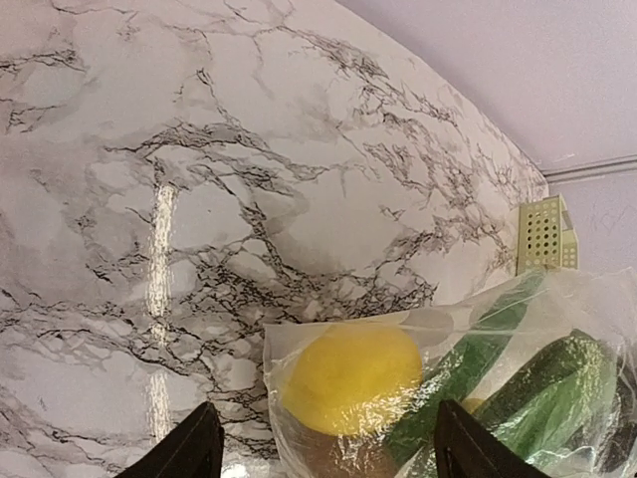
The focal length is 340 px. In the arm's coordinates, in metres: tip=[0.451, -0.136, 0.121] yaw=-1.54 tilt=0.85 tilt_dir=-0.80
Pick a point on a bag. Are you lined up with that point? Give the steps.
Bag: at (549, 392)
Spot straight below the gripper: (202, 354)
Offset right in the image ≈ 0.108 m
Offset up in the image ≈ -0.018 m
Image right, in the arm's axes = (cos(yaw), sin(yaw)) = (cos(-1.54), sin(-1.54)) = (0.031, -1.000)
Image up, in the arm's axes = (-sin(yaw), cos(yaw)) = (1.000, 0.031)
Move = offset right * image right + offset up * image up = 0.108 * (0.031, -1.000) + (-0.018) * (1.000, 0.031) = (-0.015, -0.109) m
New position = tip + move = (0.451, -0.136) + (-0.015, -0.109) = (0.436, -0.245) m
Length of the move = sqrt((-0.015)^2 + (-0.109)^2) = 0.110 m
Lined up (within 0.02 m)? 0.110 >= 0.02, so no
